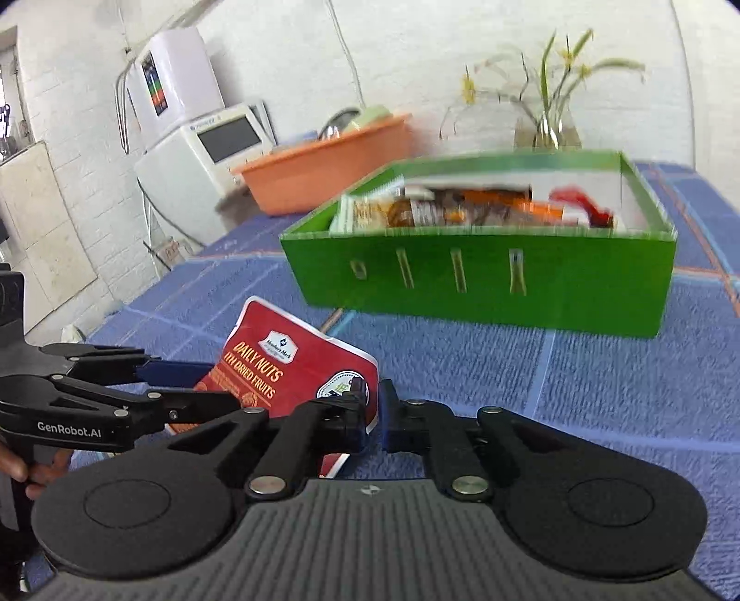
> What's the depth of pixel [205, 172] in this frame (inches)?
27.2 in.
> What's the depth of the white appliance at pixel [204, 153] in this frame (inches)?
26.9 in.
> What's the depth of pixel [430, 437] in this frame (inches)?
3.0 in.
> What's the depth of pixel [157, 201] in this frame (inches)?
35.0 in.
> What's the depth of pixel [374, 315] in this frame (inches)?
10.5 in.
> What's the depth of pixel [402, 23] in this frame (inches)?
20.1 in.
